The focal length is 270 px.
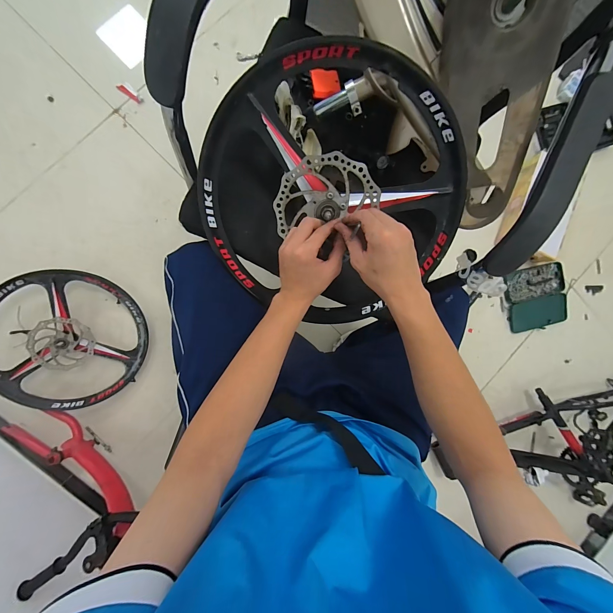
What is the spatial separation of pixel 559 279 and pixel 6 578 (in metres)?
1.858

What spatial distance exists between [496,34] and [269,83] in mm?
299

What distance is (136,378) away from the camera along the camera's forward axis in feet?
2.933

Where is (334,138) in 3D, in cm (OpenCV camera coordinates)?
(5.3, -32.0, 52.3)

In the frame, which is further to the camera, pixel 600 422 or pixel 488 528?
pixel 600 422

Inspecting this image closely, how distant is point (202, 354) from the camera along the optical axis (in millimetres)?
421

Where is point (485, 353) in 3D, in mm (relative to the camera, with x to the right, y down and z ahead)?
(703, 184, 1074)

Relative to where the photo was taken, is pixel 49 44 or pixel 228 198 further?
pixel 49 44

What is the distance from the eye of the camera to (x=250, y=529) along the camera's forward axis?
0.843ft

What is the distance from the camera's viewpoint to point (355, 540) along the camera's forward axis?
0.272 metres

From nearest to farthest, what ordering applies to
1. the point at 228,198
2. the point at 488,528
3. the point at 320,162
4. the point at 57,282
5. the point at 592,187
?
the point at 488,528 < the point at 320,162 < the point at 228,198 < the point at 57,282 < the point at 592,187

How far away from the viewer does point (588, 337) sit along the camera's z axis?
1.141 m

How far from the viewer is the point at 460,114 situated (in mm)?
391

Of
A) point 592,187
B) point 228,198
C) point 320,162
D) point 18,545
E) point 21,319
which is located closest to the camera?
point 320,162

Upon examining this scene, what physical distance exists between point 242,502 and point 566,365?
1.417 metres

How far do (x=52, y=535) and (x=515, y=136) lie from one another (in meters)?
1.286

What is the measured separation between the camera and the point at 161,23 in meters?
0.289

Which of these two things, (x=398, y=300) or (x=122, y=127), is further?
(x=122, y=127)

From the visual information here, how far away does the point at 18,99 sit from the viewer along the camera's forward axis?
836 mm

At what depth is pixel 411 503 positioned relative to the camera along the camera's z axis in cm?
31.1

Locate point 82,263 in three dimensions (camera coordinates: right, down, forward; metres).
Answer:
(-0.703, -0.135, 0.859)

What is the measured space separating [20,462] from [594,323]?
2054mm

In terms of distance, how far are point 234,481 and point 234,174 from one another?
448 millimetres
